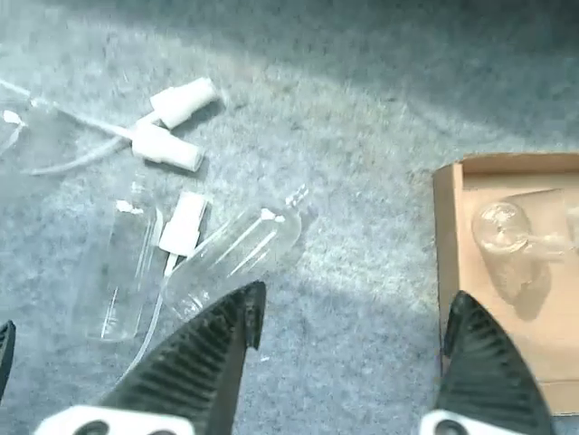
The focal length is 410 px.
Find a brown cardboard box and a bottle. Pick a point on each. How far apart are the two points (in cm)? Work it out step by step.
Brown cardboard box: pixel (545, 333), depth ~ 27.9 cm
Bottle: pixel (250, 245), depth ~ 28.1 cm
Offset across the image ~ 21.1 cm
Depth offset = 28.1 - 27.9 = 0.2 cm
Straight-line distance = sqrt(offset across the image**2 + depth offset**2) = sqrt(21.1**2 + 0.2**2) = 21.1 cm
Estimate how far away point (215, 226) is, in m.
0.281
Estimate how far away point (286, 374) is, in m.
0.278
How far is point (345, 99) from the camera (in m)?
0.288
